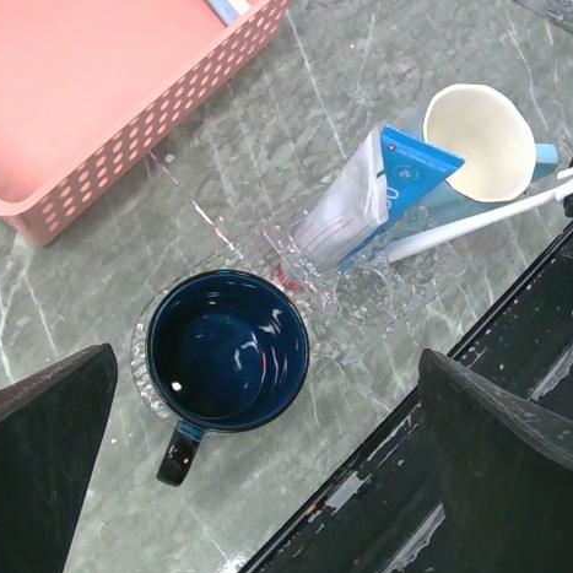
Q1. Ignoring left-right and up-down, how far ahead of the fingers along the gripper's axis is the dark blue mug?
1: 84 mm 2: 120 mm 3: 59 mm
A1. 2

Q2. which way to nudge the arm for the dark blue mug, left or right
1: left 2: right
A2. 1

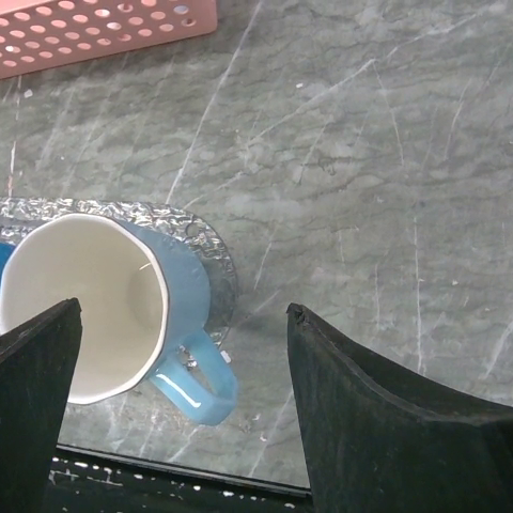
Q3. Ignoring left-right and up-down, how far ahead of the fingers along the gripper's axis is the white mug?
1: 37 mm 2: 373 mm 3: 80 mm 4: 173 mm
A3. 3

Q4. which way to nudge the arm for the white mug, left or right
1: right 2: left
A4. 2

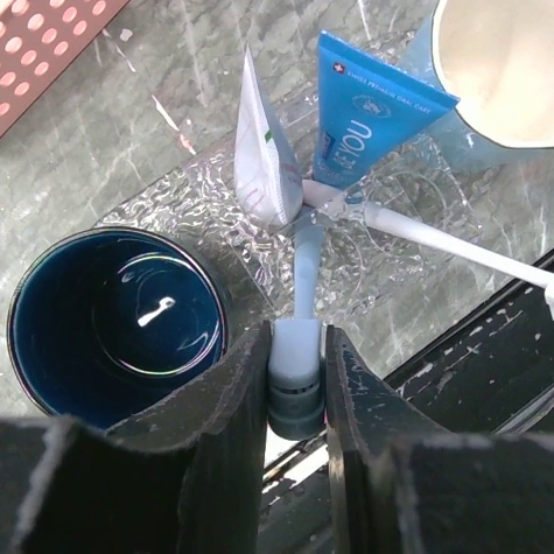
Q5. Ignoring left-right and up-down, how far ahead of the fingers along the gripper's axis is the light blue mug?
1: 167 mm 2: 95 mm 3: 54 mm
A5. 1

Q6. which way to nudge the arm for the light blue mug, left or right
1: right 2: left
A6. 1

